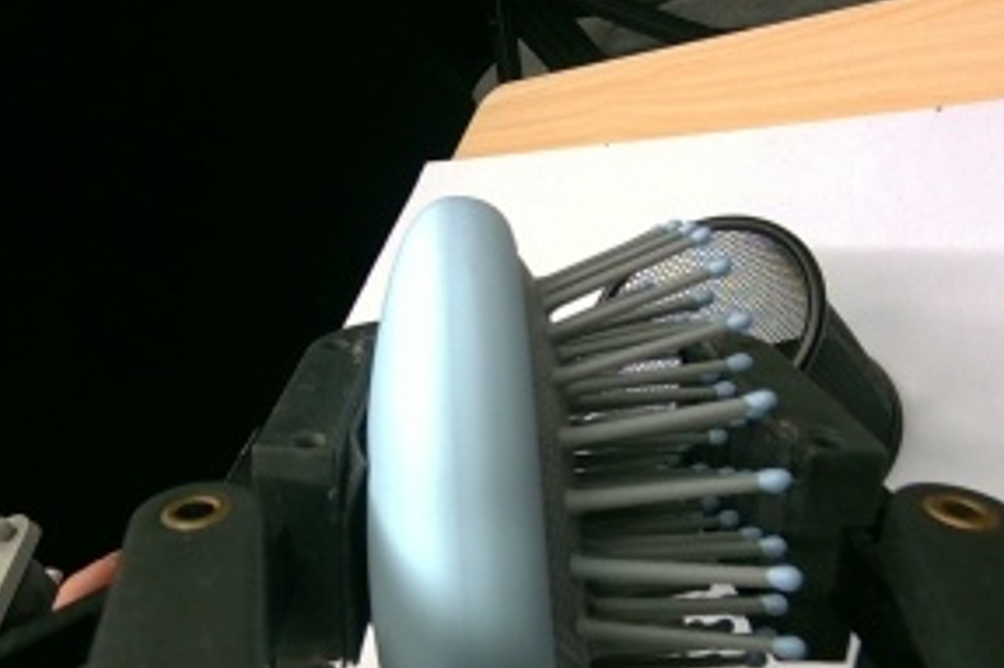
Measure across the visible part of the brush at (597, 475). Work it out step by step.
Actual size ≈ 4.2 cm
Edge pixels: (376, 475), (795, 475)
Apparent size = 795 − 376 = 419 px
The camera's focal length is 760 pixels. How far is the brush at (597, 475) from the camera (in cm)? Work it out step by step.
Distance = focal length × actual size / apparent size = 760 × 4.2 / 419 = 7.6 cm
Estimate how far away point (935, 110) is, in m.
0.348
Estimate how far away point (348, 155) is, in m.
1.417
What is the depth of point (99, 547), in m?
1.154
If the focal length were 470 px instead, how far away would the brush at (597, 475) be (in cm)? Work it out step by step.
Distance = focal length × actual size / apparent size = 470 × 4.2 / 419 = 4.7 cm
